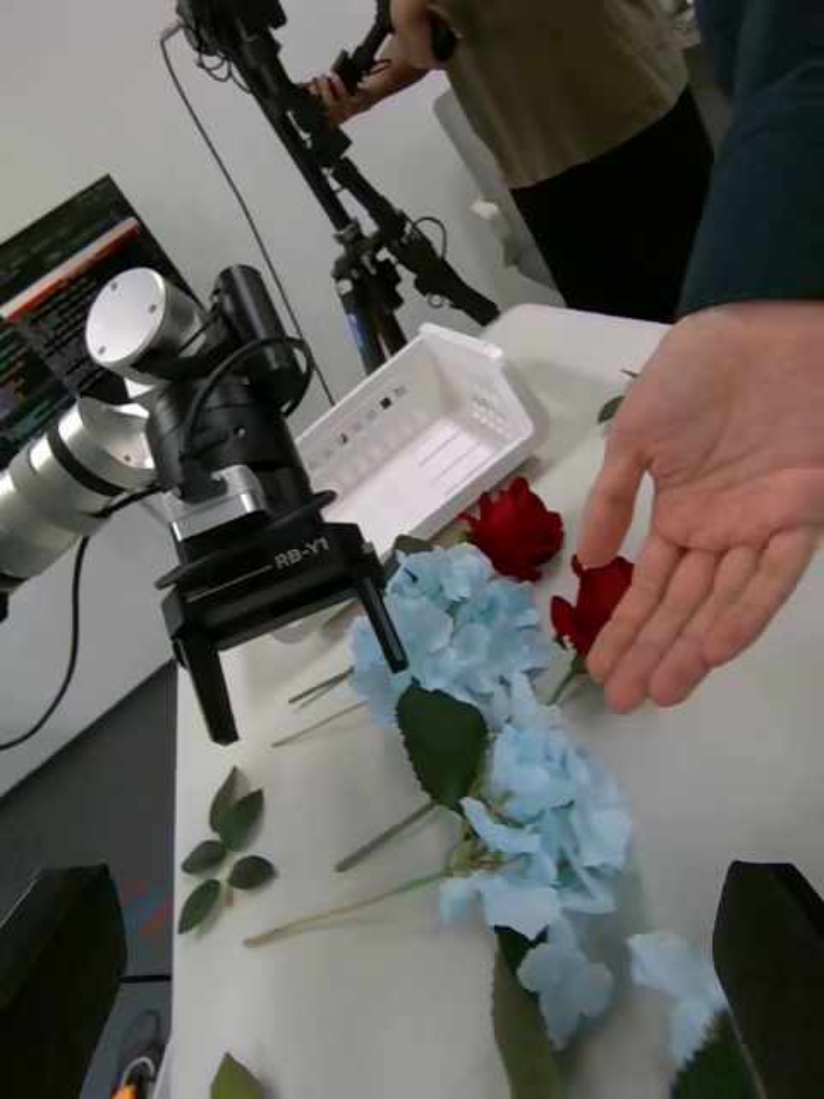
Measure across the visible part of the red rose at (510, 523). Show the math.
Physical size ≈ 8.3 cm
Edge pixels: (483, 494), (545, 561)
Size in pixels = √((545 - 483)² + (561 - 494)²) = 91 px
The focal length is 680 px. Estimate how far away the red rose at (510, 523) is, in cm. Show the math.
Distance from the camera = focal length × physical size / size in pixels = 680 × 8.3 / 91 = 62.0 cm
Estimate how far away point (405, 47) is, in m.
1.085
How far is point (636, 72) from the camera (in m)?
1.087
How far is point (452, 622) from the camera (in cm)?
48.9
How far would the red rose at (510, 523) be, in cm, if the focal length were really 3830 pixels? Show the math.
Distance from the camera = focal length × physical size / size in pixels = 3830 × 8.3 / 91 = 349.3 cm
